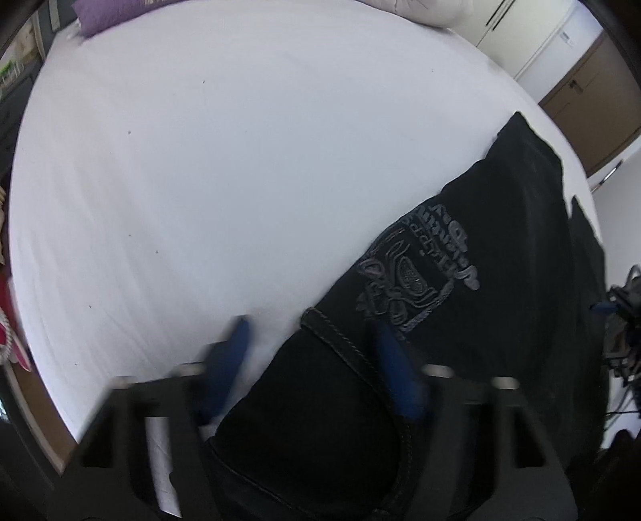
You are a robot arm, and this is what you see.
grey printed emblem visible? Return a boolean.
True
depth from camera for the spot at pixel (439, 321)
[mm]
About 143 mm
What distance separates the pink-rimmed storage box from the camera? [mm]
This photo doesn't show any pink-rimmed storage box.
Is distance camera to the spot at pixel (346, 306) smaller than 90 mm? Return a boolean.
False
